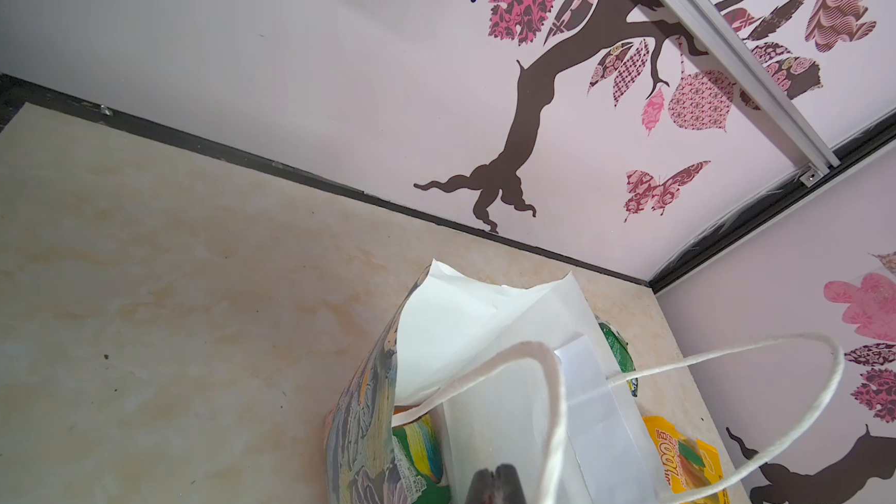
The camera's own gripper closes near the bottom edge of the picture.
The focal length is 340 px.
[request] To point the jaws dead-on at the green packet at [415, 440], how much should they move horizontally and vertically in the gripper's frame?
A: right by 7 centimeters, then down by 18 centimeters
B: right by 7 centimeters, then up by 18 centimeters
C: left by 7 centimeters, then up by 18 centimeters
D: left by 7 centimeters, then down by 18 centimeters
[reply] D
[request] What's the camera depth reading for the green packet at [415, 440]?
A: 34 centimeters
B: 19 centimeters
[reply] A
